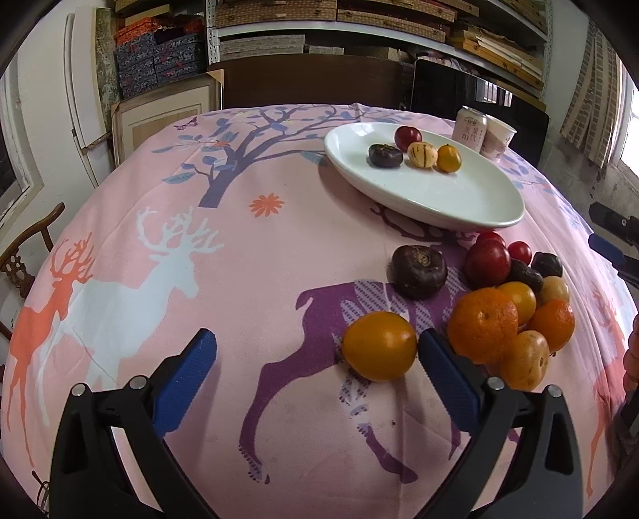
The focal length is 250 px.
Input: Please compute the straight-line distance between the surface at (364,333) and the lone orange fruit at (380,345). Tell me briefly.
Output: Best guess: 0.010 meters.
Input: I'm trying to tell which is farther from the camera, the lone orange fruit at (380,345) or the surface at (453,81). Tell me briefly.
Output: The surface at (453,81), I'd say.
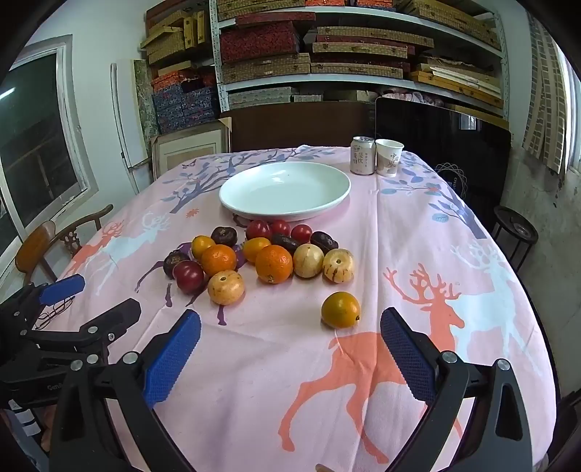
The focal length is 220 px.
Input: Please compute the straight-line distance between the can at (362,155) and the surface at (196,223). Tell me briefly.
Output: Best guess: 0.405 meters.
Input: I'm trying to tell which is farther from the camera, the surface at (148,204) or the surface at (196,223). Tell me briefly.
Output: The surface at (148,204), I'd say.
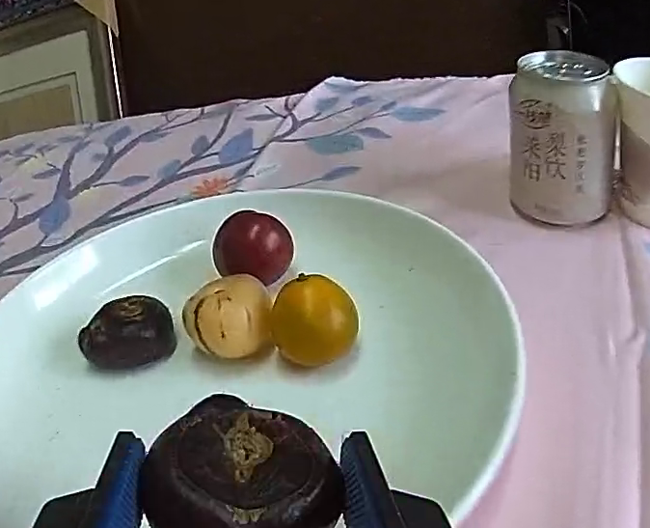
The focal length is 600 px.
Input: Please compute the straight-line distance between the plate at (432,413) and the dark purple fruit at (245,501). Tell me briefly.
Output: Best guess: 0.137 meters.
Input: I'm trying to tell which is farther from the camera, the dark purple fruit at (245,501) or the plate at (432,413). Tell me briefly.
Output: The plate, I'd say.
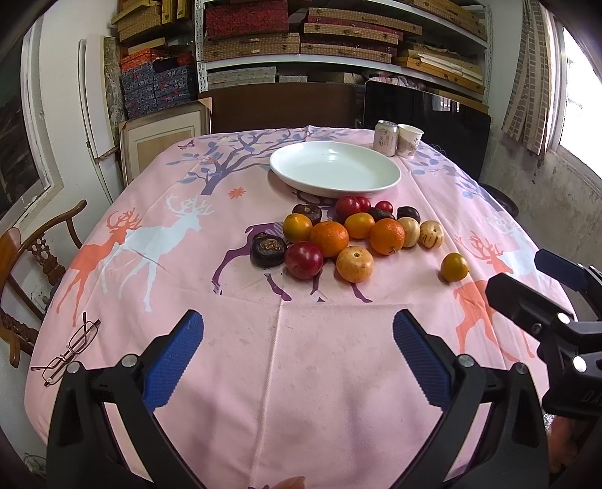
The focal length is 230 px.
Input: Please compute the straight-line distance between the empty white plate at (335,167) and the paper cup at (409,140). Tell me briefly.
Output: Best guess: 0.247 meters.
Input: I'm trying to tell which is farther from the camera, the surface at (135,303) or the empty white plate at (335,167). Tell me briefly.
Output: The empty white plate at (335,167), I'd say.
